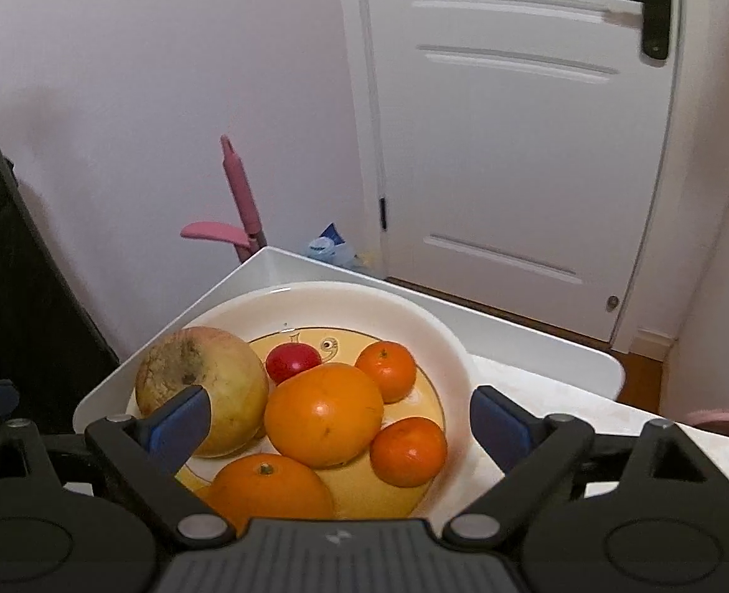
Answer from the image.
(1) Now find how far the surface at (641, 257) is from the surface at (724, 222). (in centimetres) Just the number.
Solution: 25
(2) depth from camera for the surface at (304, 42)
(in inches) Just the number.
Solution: 38
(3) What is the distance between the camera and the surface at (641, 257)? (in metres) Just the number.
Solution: 1.04
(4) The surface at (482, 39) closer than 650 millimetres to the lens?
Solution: no
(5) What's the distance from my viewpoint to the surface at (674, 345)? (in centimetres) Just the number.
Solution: 111
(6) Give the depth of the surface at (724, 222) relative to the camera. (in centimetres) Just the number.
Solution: 84
